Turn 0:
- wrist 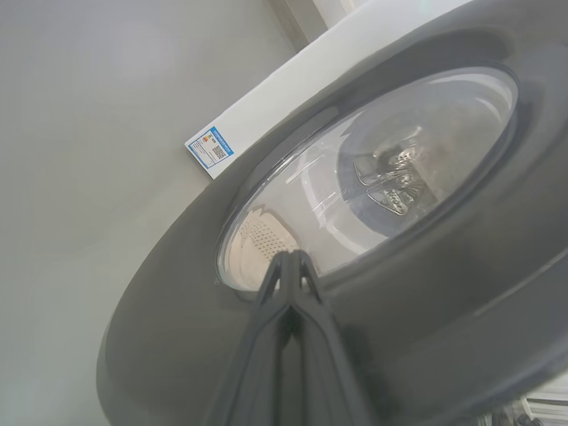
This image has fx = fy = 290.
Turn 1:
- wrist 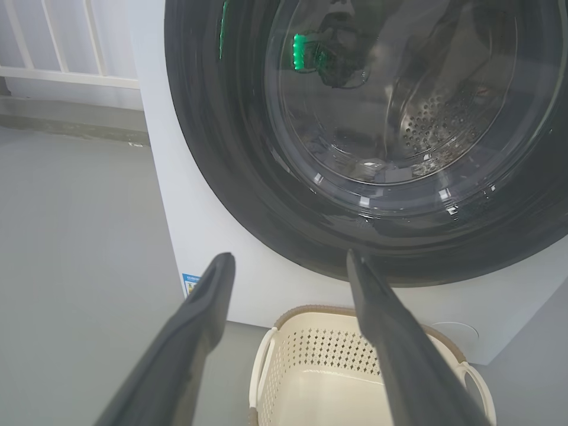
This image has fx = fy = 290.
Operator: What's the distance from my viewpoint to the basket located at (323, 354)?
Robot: 511mm
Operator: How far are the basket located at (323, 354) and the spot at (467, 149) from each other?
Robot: 408mm
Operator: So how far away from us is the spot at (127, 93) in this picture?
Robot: 1236mm
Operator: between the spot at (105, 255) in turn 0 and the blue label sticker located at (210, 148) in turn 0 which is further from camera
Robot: the blue label sticker located at (210, 148) in turn 0
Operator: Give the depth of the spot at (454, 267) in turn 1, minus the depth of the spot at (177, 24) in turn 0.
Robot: -478mm
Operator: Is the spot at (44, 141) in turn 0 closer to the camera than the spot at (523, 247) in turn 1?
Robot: no
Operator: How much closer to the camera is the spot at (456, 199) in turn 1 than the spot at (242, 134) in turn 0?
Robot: 223mm
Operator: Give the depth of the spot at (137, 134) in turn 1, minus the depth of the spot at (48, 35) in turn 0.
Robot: 575mm
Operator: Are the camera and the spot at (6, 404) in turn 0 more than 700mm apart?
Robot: no
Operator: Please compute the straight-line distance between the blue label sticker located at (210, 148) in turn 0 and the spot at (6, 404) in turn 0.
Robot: 520mm
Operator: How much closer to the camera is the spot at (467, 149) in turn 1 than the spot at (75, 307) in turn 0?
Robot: 137mm
